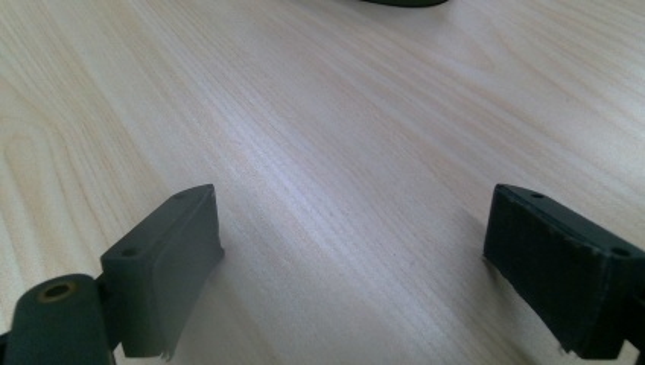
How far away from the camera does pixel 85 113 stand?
12.9 centimetres

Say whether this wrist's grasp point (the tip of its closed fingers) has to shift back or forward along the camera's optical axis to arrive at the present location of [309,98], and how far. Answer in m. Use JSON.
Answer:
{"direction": "forward", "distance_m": 0.019}

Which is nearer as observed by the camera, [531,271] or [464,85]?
[531,271]

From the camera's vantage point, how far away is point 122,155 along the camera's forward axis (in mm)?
119

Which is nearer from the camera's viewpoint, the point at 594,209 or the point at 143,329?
the point at 143,329

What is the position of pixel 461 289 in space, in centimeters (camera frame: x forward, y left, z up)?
(9.6, -4.1, -3.1)

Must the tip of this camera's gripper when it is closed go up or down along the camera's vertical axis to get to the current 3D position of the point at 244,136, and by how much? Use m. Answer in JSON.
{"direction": "up", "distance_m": 0.024}

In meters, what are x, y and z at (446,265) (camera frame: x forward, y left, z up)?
(0.099, -0.038, -0.025)

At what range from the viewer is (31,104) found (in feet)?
0.430

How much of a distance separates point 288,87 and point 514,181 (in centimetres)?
9.1

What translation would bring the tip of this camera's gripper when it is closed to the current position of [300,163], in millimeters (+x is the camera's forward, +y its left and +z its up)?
(5, 16, 13)

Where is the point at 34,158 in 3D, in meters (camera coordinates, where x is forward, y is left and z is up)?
(0.119, 0.104, 0.008)

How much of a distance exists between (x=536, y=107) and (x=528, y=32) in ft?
0.150

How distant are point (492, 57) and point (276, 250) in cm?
12.3

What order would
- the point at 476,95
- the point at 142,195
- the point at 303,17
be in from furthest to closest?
the point at 303,17
the point at 476,95
the point at 142,195

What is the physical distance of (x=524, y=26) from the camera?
15.2 cm

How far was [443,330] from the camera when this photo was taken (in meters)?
0.091

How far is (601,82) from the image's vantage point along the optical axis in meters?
0.135

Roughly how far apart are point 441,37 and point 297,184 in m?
0.098

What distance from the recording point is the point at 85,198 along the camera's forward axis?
0.111m

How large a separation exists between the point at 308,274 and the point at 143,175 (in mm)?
67

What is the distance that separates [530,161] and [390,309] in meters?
0.074

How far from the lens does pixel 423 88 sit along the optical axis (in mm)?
134

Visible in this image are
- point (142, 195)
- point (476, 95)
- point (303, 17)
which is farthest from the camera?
point (303, 17)

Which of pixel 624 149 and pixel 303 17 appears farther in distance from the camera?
pixel 303 17

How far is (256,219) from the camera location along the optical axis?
10.7cm

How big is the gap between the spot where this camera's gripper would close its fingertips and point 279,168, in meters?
0.027
